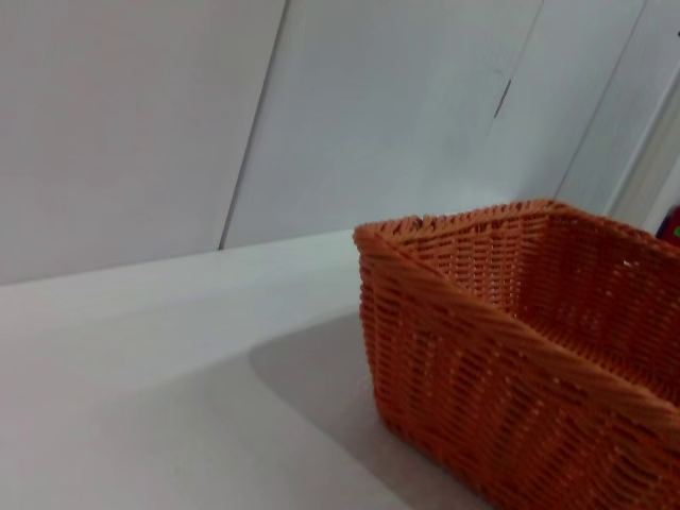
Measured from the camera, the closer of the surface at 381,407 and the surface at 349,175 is the surface at 381,407.
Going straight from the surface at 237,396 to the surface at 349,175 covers 281 mm.
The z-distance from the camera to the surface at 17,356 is 317 mm.
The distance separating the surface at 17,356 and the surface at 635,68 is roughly 982 mm.
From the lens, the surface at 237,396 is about 343 mm away.
